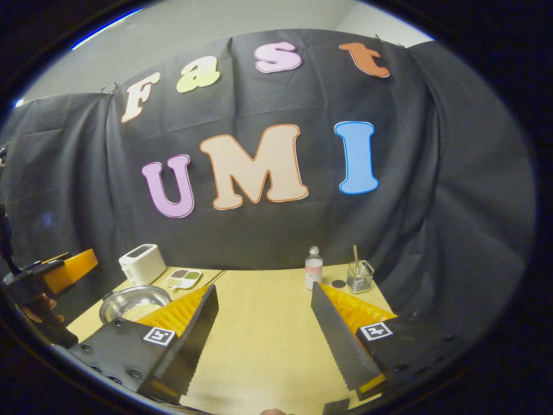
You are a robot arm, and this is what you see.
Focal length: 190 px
What's the depth to the small bottle at [313, 268] (centimeters)?
58.1
What's the depth to the wooden table at [261, 323] (centimeters)?
46.1
What's the depth to the pot at [134, 302] (centimeters)?
45.2
What's the depth to the spot at pixel [374, 100] (centimeters)?
53.1
